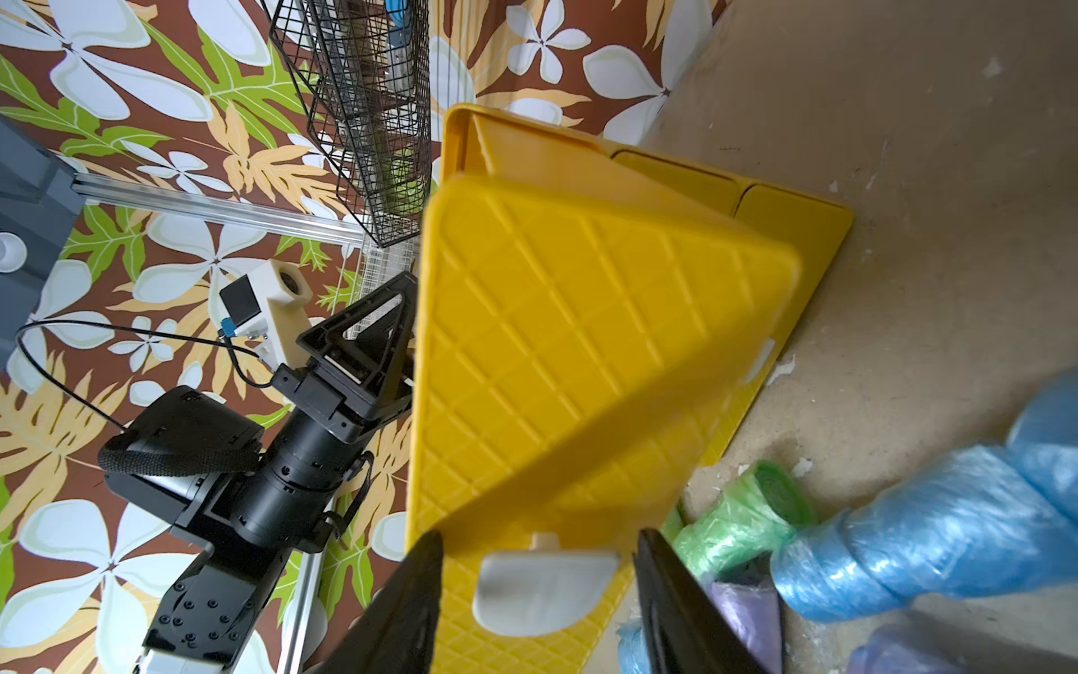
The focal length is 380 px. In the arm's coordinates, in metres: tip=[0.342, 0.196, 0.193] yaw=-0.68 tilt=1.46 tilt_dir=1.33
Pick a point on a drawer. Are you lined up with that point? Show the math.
Drawer: pixel (584, 326)
Spot straight below the gripper: (539, 551)
Offset right in the picture ≈ 0.052 m
Offset up in the picture ≈ 0.027 m
Picture right, in the arm's axes = (cos(yaw), sin(yaw)) = (cos(-0.68), sin(-0.68)) = (0.778, -0.629)
Picture up, in the arm's axes = (-sin(yaw), cos(yaw)) = (0.629, 0.778)
Move = offset right × picture right + offset up × picture up = 0.052 × (0.778, -0.629) + 0.027 × (0.629, 0.778) = (0.057, -0.012) m
Target = tip + move = (0.342, 0.196) + (0.057, -0.012) = (0.399, 0.184) m
Distance to move = √(0.057² + (-0.012)²) = 0.058 m
Lined up (within 0.02 m)? 0.058 ≥ 0.02, so no
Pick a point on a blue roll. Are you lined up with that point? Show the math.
Blue roll: pixel (933, 526)
Spot straight below the gripper: (539, 551)
Offset right in the picture ≈ -0.005 m (measured parallel to the ground, though from here the point appears right of the landing spot)
Offset up in the picture ≈ 0.017 m
Picture right, in the arm's axes = (cos(yaw), sin(yaw)) = (cos(-0.68), sin(-0.68)) = (0.778, -0.629)
Picture up, in the arm's axes = (-sin(yaw), cos(yaw)) = (0.629, 0.778)
Move = offset right × picture right + offset up × picture up = -0.005 × (0.778, -0.629) + 0.017 × (0.629, 0.778) = (0.007, 0.016) m
Target = tip + move = (0.342, 0.196) + (0.007, 0.016) = (0.349, 0.212) m
Distance to move = √(0.007² + 0.016²) = 0.017 m
Lined up (within 0.02 m)? 0.017 < 0.02, so yes
